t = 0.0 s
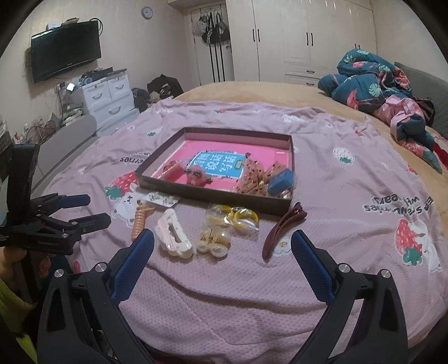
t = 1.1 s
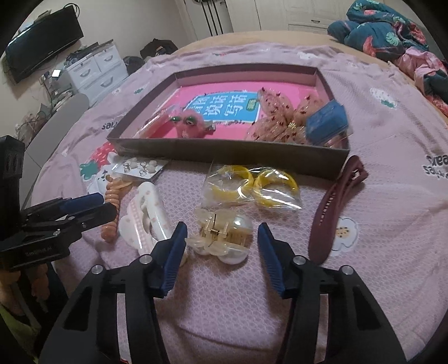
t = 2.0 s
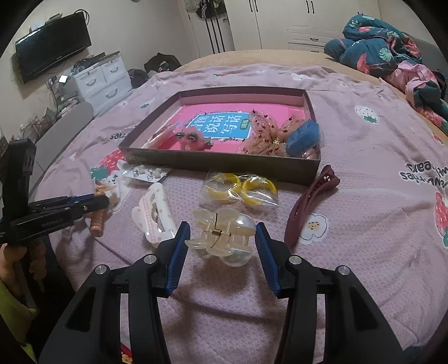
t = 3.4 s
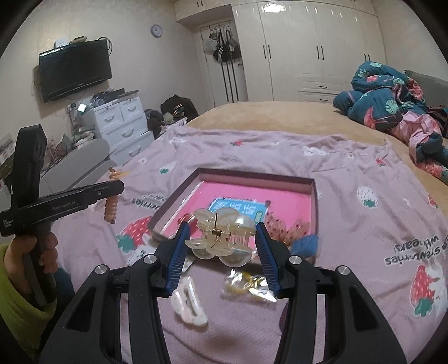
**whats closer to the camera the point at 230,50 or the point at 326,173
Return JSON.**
{"estimate": "point at 326,173"}

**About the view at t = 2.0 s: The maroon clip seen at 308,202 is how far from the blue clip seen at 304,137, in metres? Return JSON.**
{"estimate_m": 0.069}

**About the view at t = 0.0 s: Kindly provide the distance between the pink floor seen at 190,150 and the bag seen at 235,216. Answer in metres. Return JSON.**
{"estimate_m": 0.257}

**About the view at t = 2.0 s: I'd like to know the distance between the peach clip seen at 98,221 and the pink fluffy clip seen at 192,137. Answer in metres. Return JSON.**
{"estimate_m": 0.177}

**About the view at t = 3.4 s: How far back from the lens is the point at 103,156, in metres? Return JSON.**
{"estimate_m": 1.098}

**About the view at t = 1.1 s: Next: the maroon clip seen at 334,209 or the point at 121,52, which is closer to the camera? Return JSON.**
{"estimate": "maroon clip seen at 334,209"}

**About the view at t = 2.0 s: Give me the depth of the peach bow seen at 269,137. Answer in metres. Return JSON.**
{"estimate_m": 0.217}

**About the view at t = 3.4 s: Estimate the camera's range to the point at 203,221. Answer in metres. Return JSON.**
{"estimate_m": 0.123}

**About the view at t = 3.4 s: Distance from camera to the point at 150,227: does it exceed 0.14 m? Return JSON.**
{"estimate": true}

